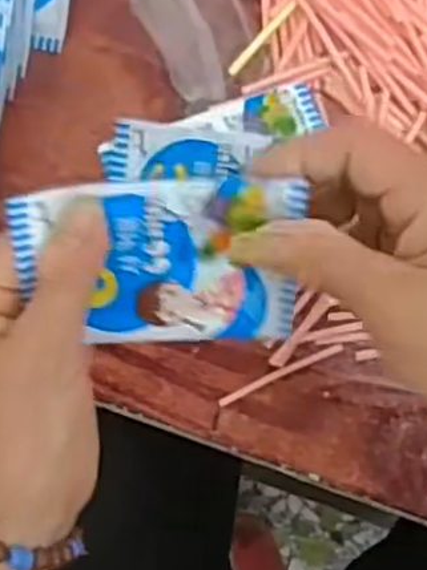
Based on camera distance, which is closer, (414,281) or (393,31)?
(414,281)

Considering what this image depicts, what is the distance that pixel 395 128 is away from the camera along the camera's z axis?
0.433m

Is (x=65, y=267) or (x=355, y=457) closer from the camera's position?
(x=65, y=267)

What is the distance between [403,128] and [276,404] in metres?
0.148

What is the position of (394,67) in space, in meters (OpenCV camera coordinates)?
(0.086, -0.103, 0.430)

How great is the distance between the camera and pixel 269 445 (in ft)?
1.325

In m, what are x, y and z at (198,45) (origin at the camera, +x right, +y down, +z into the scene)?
(-0.007, -0.112, 0.424)

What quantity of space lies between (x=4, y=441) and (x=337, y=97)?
0.787 ft

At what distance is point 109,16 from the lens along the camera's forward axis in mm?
443

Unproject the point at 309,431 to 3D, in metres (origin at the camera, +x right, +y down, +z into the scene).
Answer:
(0.045, 0.069, 0.407)

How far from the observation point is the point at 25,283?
30.7 cm

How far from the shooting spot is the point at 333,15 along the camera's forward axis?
0.430 metres

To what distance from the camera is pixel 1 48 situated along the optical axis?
1.299 feet

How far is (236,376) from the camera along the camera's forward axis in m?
0.411

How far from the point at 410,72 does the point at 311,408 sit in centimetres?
16.7

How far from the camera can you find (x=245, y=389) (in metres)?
0.408

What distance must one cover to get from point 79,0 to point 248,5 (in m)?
0.083

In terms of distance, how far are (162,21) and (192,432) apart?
0.632 feet

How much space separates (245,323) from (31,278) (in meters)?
0.085

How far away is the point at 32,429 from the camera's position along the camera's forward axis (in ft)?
0.968
